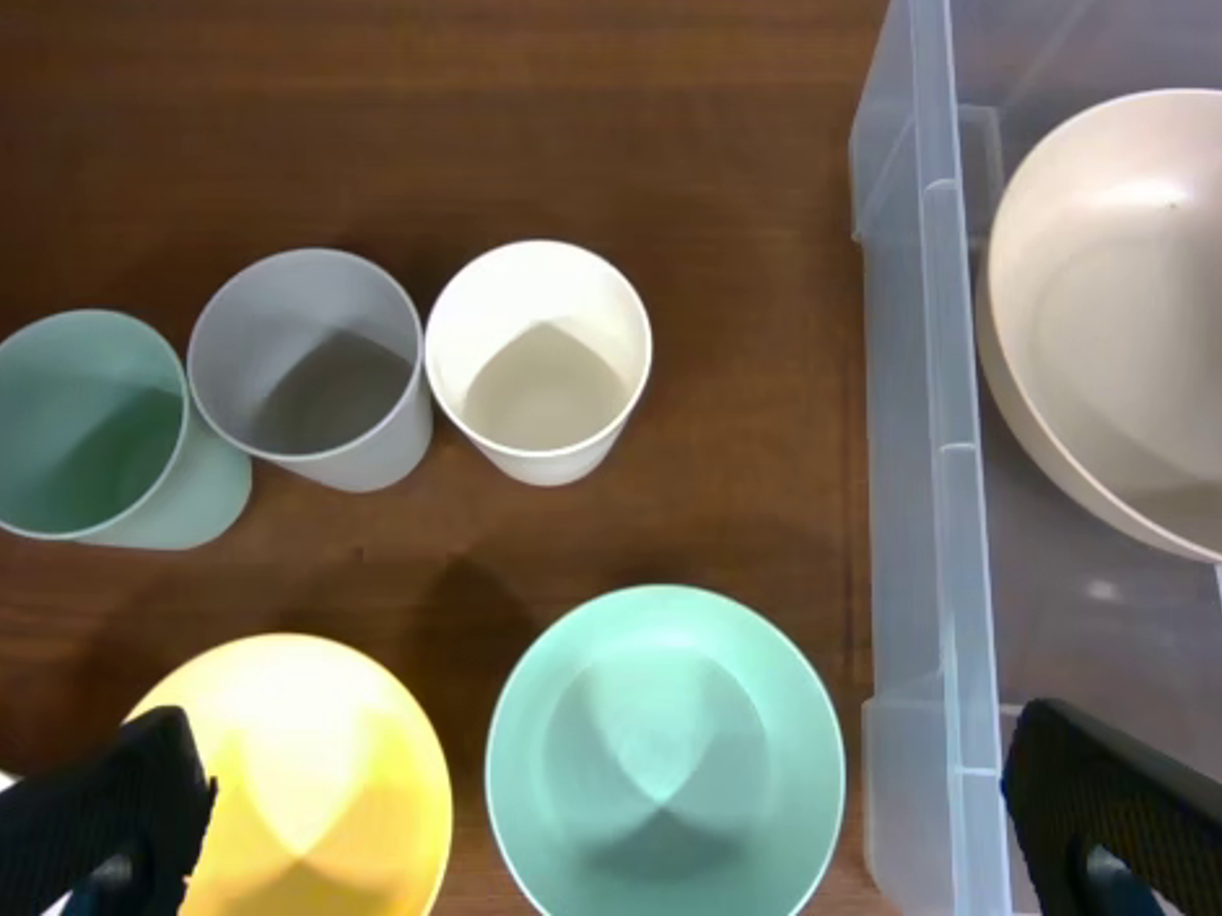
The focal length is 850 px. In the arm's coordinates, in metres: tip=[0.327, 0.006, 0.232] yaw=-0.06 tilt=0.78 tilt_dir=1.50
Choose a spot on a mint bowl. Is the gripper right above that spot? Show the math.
Mint bowl: pixel (665, 746)
Where the gripper would land: (603, 737)
Offset right in the picture ≈ 0.023 m
Offset up in the picture ≈ -0.004 m
Picture right, in the arm's axes = (cos(yaw), sin(yaw)) = (cos(-0.06), sin(-0.06)) = (0.998, -0.060)
Picture up, in the arm's axes = (-sin(yaw), cos(yaw)) = (0.060, 0.998)
Move = offset right × picture right + offset up × picture up = 0.023 × (0.998, -0.060) + (-0.004) × (0.060, 0.998) = (0.023, -0.005) m
Target = tip + move = (0.327, 0.006) + (0.023, -0.005) = (0.350, 0.001) m
Length of the move = √(0.023² + (-0.005)²) = 0.024 m
Lined up (within 0.02 m)? 0.024 ≥ 0.02, so no
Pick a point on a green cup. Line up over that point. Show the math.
Green cup: pixel (79, 426)
Where the gripper would land: (603, 737)
Offset right in the picture ≈ -0.202 m
Offset up in the picture ≈ 0.109 m
Picture right, in the arm's axes = (cos(yaw), sin(yaw)) = (cos(-0.06), sin(-0.06)) = (0.998, -0.060)
Picture up, in the arm's axes = (-sin(yaw), cos(yaw)) = (0.060, 0.998)
Move = offset right × picture right + offset up × picture up = -0.202 × (0.998, -0.060) + 0.109 × (0.060, 0.998) = (-0.195, 0.121) m
Target = tip + move = (0.327, 0.006) + (-0.195, 0.121) = (0.132, 0.127) m
Length of the move = √((-0.195)² + 0.121²) = 0.229 m
Lined up before moving (within 0.02 m)? 0.229 ≥ 0.02, so no
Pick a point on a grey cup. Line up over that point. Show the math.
Grey cup: pixel (315, 367)
Where the gripper would land: (603, 737)
Offset right in the picture ≈ -0.122 m
Offset up in the picture ≈ 0.143 m
Picture right, in the arm's axes = (cos(yaw), sin(yaw)) = (cos(-0.06), sin(-0.06)) = (0.998, -0.060)
Picture up, in the arm's axes = (-sin(yaw), cos(yaw)) = (0.060, 0.998)
Move = offset right × picture right + offset up × picture up = -0.122 × (0.998, -0.060) + 0.143 × (0.060, 0.998) = (-0.113, 0.150) m
Target = tip + move = (0.327, 0.006) + (-0.113, 0.150) = (0.214, 0.156) m
Length of the move = √((-0.113)² + 0.150²) = 0.188 m
Lined up before moving (within 0.02 m)? 0.188 ≥ 0.02, so no
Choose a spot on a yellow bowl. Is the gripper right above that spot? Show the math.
Yellow bowl: pixel (302, 759)
Where the gripper would land: (603, 737)
Offset right in the picture ≈ -0.116 m
Offset up in the picture ≈ -0.010 m
Picture right, in the arm's axes = (cos(yaw), sin(yaw)) = (cos(-0.06), sin(-0.06)) = (0.998, -0.060)
Picture up, in the arm's axes = (-sin(yaw), cos(yaw)) = (0.060, 0.998)
Move = offset right × picture right + offset up × picture up = -0.116 × (0.998, -0.060) + (-0.010) × (0.060, 0.998) = (-0.116, -0.003) m
Target = tip + move = (0.327, 0.006) + (-0.116, -0.003) = (0.211, 0.003) m
Length of the move = √((-0.116)² + (-0.003)²) = 0.116 m
Lined up (within 0.02 m)? 0.116 ≥ 0.02, so no
